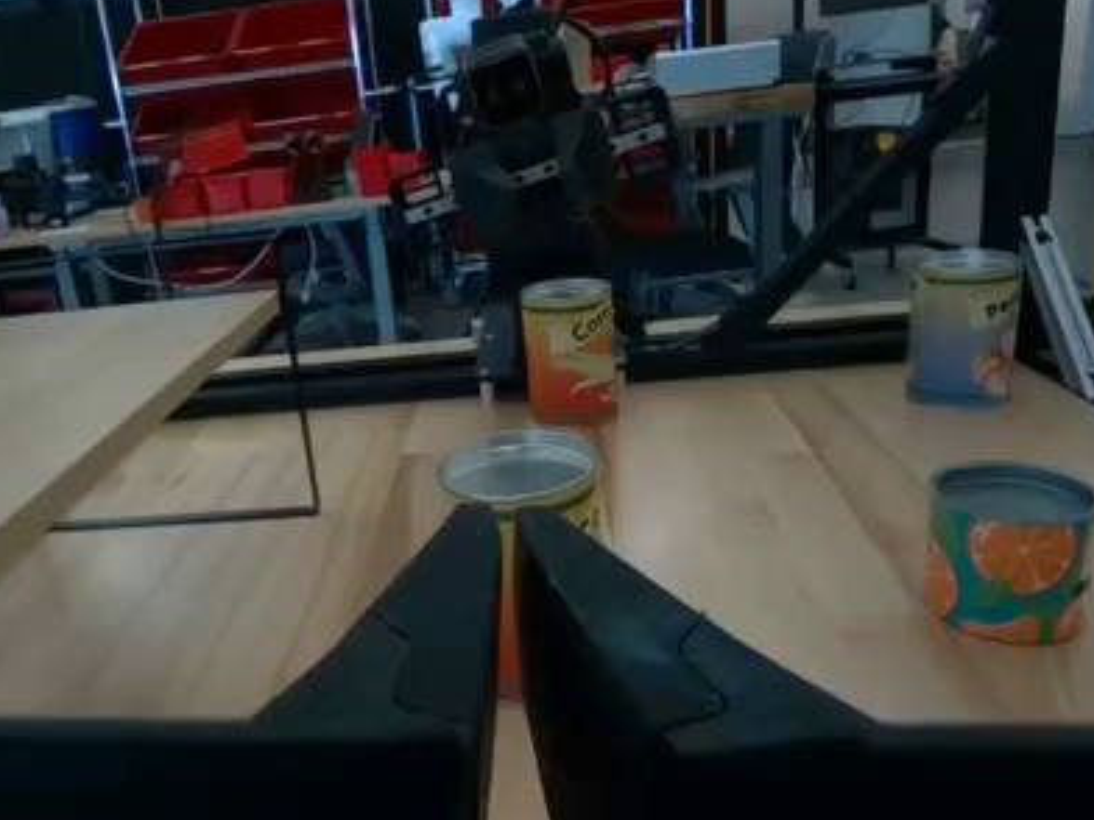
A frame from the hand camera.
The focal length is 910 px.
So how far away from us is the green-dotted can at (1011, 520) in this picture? approximately 37.3 centimeters
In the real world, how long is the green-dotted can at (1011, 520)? approximately 8.0 centimeters
